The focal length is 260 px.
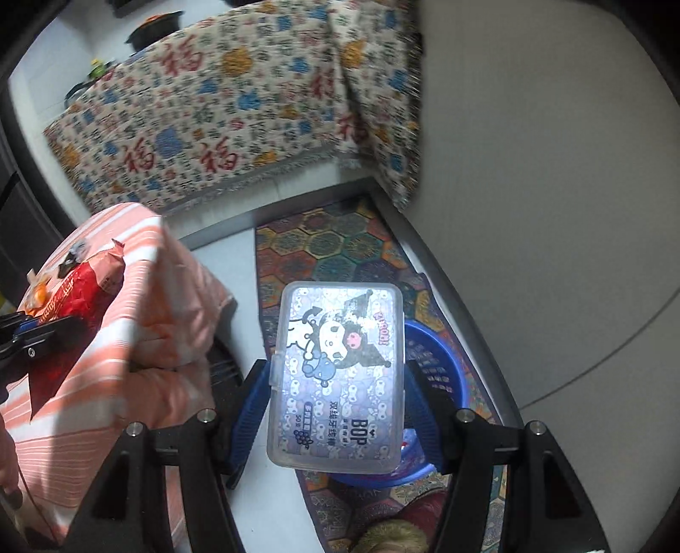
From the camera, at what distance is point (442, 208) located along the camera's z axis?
1.691 feet

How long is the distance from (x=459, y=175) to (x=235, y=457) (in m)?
0.510

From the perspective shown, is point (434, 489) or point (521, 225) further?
point (434, 489)

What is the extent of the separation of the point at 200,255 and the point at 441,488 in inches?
42.02

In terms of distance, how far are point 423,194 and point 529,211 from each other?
1.075 feet

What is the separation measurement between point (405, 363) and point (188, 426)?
0.085 meters

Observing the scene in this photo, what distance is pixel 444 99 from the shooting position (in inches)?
13.49

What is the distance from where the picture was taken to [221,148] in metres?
0.643

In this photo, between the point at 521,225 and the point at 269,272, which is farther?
the point at 269,272

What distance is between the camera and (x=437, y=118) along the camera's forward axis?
38.8 cm

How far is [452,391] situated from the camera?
0.336m

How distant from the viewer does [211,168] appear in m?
0.682

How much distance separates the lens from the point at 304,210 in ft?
3.172

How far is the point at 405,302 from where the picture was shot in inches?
26.59

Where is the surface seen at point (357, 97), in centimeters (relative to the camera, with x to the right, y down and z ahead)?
(5.5, -49.2, 52.0)

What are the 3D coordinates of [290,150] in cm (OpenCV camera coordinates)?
(-13.9, -44.7, 72.3)

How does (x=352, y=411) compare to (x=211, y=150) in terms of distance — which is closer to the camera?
(x=352, y=411)

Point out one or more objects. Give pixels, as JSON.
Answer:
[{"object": "clear plastic box", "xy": [340, 379]}]
